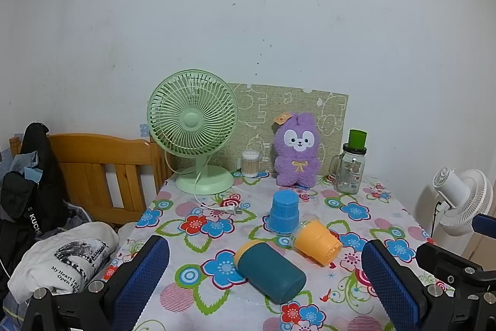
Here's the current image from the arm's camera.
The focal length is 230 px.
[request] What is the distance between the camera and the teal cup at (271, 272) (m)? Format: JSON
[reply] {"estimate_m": 0.321}
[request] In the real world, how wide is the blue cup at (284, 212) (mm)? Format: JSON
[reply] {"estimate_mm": 62}
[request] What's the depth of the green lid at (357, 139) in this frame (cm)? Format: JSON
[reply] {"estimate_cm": 61.6}
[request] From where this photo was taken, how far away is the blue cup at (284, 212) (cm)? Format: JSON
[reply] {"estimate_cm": 46.0}
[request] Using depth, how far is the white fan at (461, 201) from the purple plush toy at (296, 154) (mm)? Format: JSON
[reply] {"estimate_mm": 691}
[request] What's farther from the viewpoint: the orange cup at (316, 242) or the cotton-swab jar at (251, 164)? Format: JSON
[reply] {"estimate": "cotton-swab jar"}
